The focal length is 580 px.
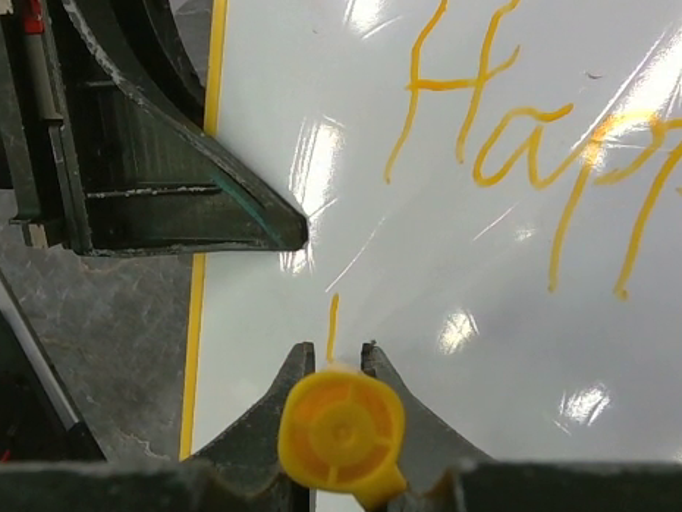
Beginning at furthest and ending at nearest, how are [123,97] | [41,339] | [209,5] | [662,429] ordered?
[209,5] → [41,339] → [123,97] → [662,429]

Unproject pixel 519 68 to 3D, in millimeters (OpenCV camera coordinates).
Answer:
(54, -57, 176)

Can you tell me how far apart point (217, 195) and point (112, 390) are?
0.222 metres

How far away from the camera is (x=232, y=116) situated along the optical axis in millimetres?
226

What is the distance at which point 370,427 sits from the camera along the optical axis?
0.263 feet

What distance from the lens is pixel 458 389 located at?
0.648 feet

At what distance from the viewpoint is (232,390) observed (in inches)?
9.63

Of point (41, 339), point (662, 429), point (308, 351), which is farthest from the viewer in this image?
point (41, 339)

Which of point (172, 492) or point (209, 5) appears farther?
point (209, 5)

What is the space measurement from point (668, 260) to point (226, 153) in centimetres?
15.3

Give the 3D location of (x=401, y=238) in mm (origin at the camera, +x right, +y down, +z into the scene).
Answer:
(21, -6, 201)

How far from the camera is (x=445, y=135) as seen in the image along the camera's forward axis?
0.189 metres

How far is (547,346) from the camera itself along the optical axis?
0.182m

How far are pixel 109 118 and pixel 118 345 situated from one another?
221 millimetres

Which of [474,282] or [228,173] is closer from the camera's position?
[474,282]

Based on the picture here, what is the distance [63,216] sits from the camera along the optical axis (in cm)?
22.0

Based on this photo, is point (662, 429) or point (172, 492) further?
point (662, 429)

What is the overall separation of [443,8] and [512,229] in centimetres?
7.3

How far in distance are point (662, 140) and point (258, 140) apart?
136 mm

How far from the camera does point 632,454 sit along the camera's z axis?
17.3cm

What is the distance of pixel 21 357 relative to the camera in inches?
16.22

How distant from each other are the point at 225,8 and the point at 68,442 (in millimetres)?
291

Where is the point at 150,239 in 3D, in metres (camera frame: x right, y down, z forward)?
(-0.075, -0.006, 0.226)
